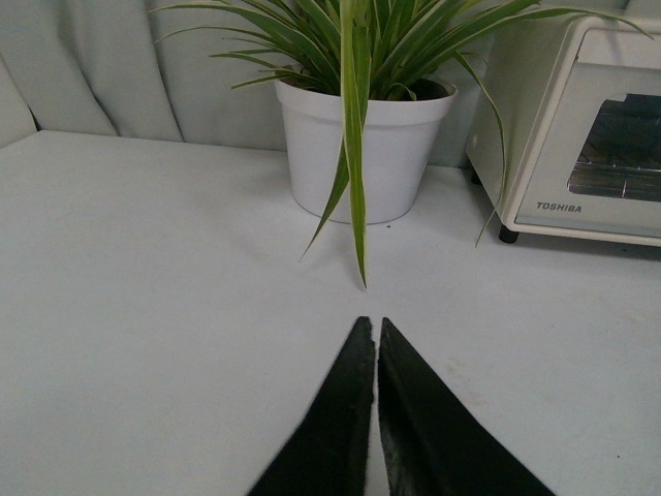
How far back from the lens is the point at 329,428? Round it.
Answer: I'd estimate 6 centimetres.
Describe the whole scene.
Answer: A leafy green plant in a white pot stands on a white surface, with a pale toaster oven to its right. Light grey fabric hangs behind them. Two dark, pointed gripper fingers reach in from the bottom of the view, with nothing between them.
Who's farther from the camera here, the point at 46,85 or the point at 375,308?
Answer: My answer is the point at 46,85.
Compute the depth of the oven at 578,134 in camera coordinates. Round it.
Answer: Roughly 33 centimetres.
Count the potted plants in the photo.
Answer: There is one potted plant.
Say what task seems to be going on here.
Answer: No clear task is under way, as the dark gripper is just held over an empty stretch of the white surface.
